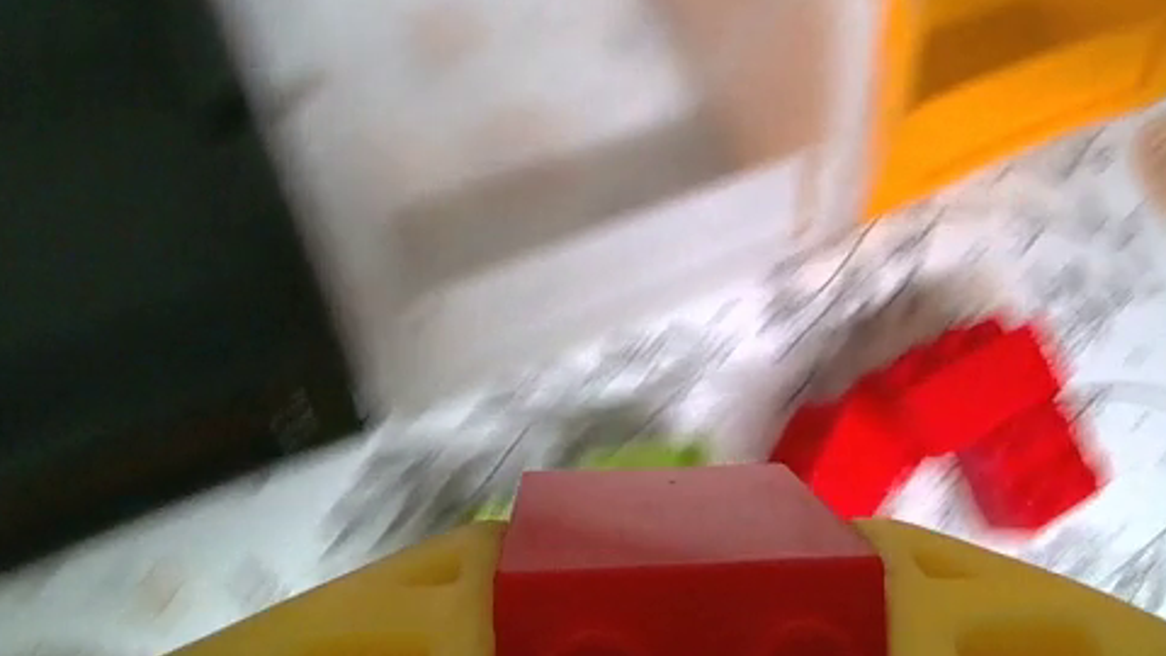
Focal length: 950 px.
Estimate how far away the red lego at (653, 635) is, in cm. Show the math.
Real span ≈ 2.8 cm
Edge pixels: (496, 635), (885, 635)
Span in pixels = 885 − 496 = 389 px
Distance = focal length × real span ÷ span in pixels = 950 × 2.8 ÷ 389 = 6.8 cm
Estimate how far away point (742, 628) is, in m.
0.068
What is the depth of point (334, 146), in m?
0.159
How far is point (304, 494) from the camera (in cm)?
21.5
